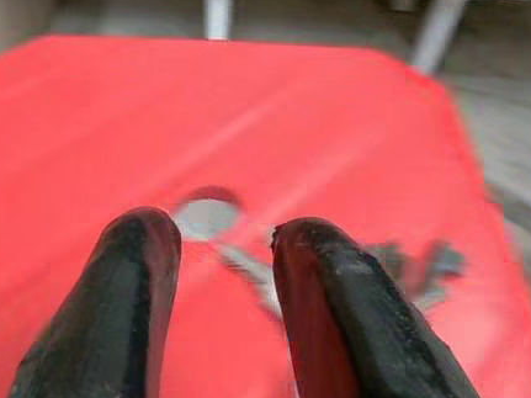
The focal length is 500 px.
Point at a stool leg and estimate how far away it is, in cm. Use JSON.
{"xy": [445, 11], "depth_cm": 85.4}
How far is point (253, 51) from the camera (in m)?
0.270
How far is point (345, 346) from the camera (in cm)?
6.1
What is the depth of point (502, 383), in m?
0.163
